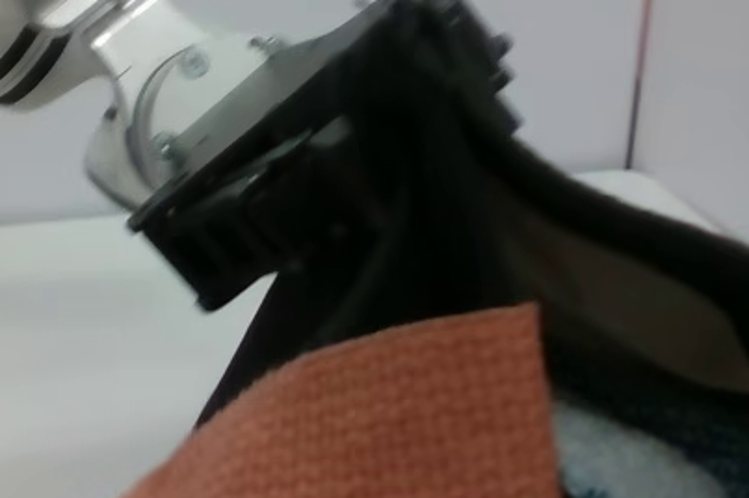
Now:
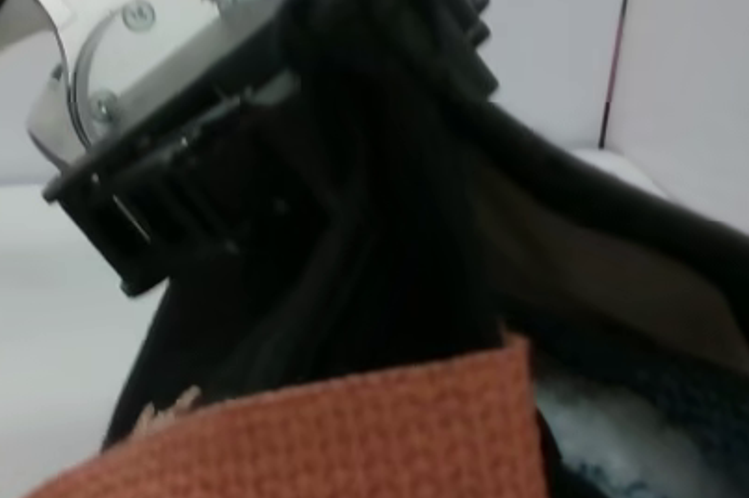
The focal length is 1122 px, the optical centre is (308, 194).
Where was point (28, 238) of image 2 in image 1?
[77, 270]
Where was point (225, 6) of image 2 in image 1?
[272, 53]
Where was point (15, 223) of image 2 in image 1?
[64, 256]
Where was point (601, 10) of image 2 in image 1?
[623, 32]
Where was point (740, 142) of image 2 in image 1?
out of view
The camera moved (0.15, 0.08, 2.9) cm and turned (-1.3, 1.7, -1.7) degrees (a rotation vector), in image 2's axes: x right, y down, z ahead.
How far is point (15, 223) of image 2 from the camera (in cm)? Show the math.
Match in image 1: (64, 256)
Lens distortion: small
Without the rotation = (64, 256) rotated by (1.3, -1.7, 1.7) degrees = (28, 223)
Parallax in x = 28 - 15 = 13 px
Pixels from centre = 28 - 308 = -280 px
Depth = (focal length * move right - pixels from centre * move ahead) / parallax = (1122 * 0.15 - (-280) * 2.9) / 13 = (168.3 - (-812)) / 13 = 980.3 / 13 = 75.4 cm
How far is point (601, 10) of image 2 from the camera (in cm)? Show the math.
Match in image 1: (623, 32)
Lens distortion: small
Without the rotation = (623, 32) rotated by (1.3, -1.7, 1.7) degrees = (593, 16)
Parallax in x = 593 - 601 = -8 px, too small to triangulate
Depth ≈ 87.9 cm
